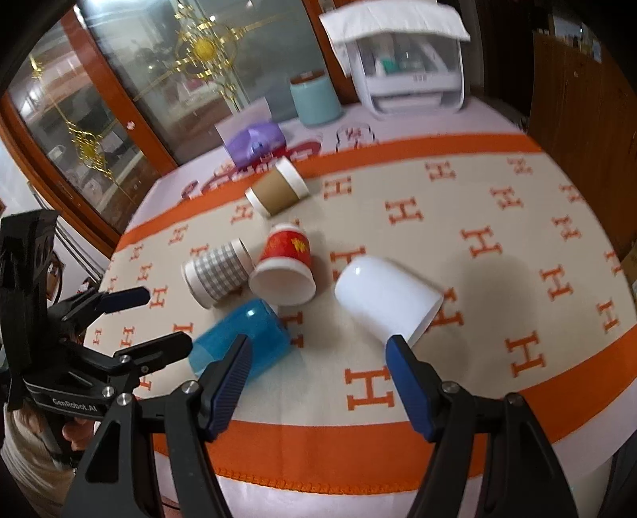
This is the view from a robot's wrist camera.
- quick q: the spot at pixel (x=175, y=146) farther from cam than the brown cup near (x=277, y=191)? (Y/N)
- Y.
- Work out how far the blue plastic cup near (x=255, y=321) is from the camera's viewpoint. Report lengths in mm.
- 226mm.
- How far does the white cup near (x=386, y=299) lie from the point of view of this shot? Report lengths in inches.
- 7.9in.
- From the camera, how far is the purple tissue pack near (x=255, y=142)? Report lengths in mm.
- 483mm.
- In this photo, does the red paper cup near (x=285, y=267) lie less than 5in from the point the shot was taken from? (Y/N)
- N.
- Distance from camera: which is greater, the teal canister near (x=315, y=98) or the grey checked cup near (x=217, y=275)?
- The teal canister.
